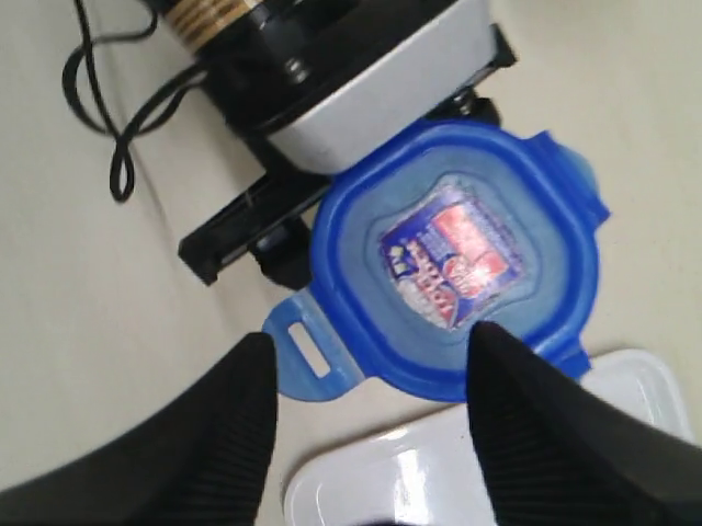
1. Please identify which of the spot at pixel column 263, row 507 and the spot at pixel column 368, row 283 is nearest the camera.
spot at pixel column 368, row 283
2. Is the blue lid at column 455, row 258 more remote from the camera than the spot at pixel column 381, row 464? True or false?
False
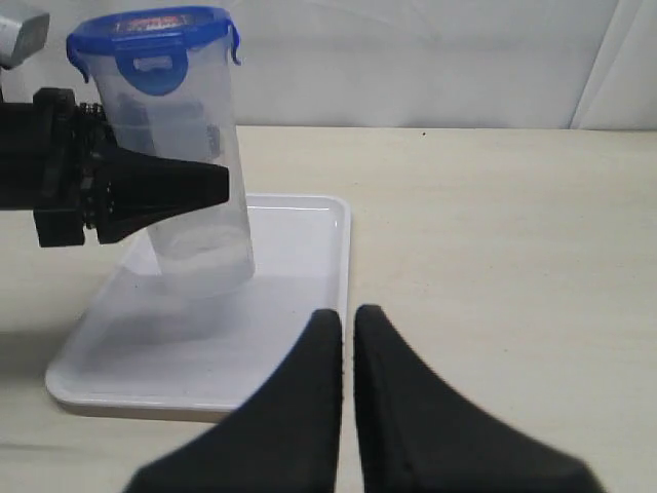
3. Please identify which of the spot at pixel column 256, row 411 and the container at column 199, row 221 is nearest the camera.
spot at pixel column 256, row 411
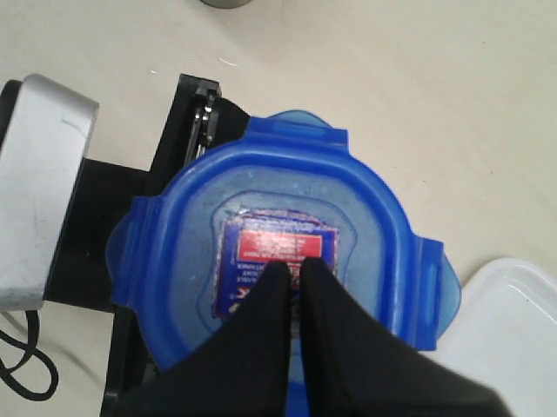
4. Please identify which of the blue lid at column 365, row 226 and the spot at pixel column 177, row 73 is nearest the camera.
blue lid at column 365, row 226
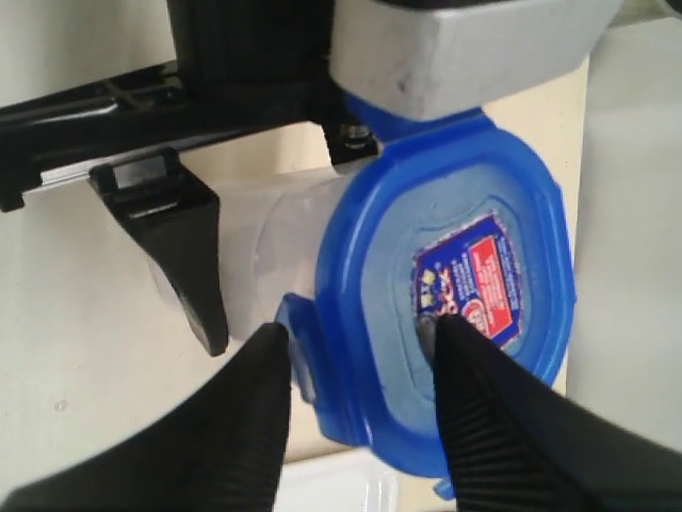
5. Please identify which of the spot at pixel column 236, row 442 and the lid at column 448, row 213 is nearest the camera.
spot at pixel column 236, row 442
